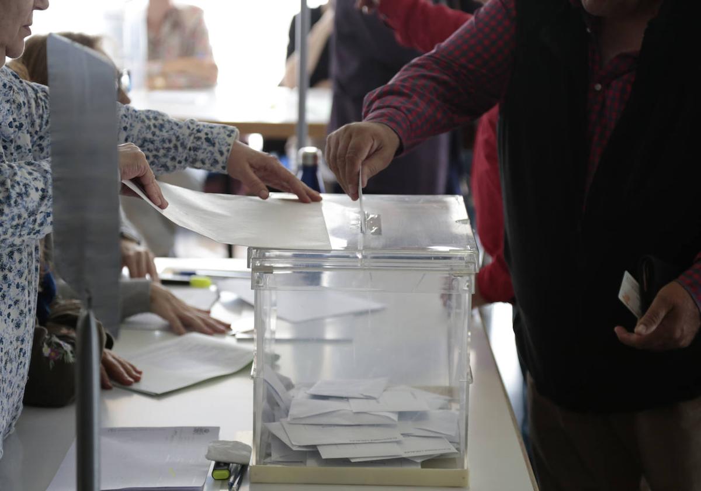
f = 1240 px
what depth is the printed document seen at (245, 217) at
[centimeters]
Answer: About 172 centimeters from the camera.
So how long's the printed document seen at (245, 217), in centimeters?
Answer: I'd say 29 centimeters.
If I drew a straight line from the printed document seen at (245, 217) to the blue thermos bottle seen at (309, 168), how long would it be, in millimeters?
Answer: About 884 millimeters, straight-line.
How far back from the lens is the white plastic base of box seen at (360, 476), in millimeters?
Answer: Looks like 1672 millimeters.
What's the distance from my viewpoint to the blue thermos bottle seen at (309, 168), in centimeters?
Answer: Roughly 260 centimeters from the viewpoint.
